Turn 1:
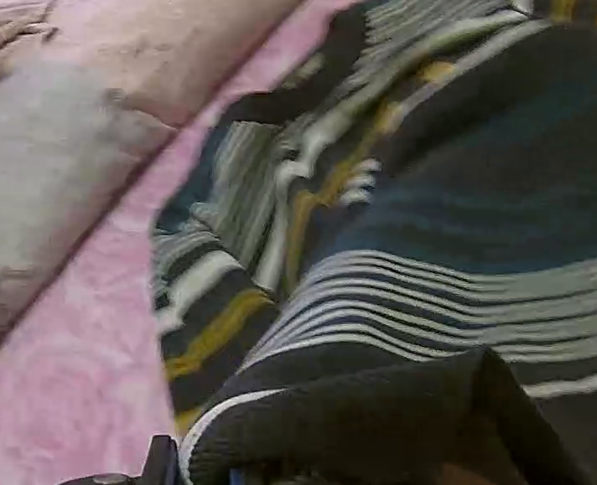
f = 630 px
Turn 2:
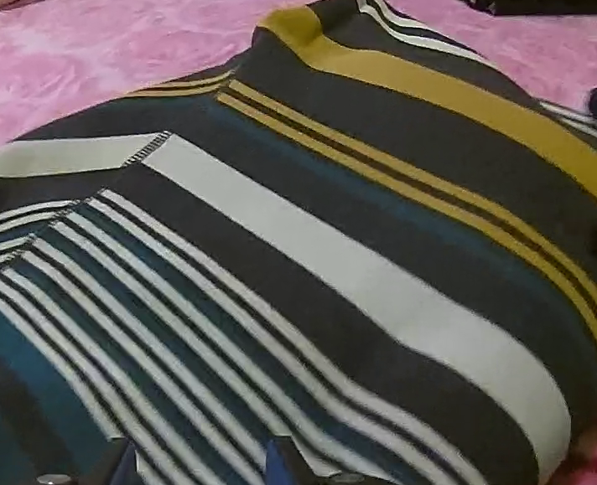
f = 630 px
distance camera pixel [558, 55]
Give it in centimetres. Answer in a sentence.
The estimated depth of pixel [558, 55] from the camera is 48.9 cm.

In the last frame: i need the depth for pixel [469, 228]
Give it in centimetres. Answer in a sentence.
By my estimate, pixel [469, 228] is 19.9 cm from the camera.

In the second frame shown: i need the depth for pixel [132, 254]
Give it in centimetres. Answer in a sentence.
The depth of pixel [132, 254] is 20.6 cm.

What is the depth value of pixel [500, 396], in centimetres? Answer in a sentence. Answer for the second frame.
From where the picture was taken, pixel [500, 396] is about 16.0 cm away.

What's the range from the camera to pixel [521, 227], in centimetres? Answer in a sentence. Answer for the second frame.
The camera is separated from pixel [521, 227] by 19.7 cm.

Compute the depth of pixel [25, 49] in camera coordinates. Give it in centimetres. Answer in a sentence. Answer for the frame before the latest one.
The z-distance from the camera to pixel [25, 49] is 60.7 cm.

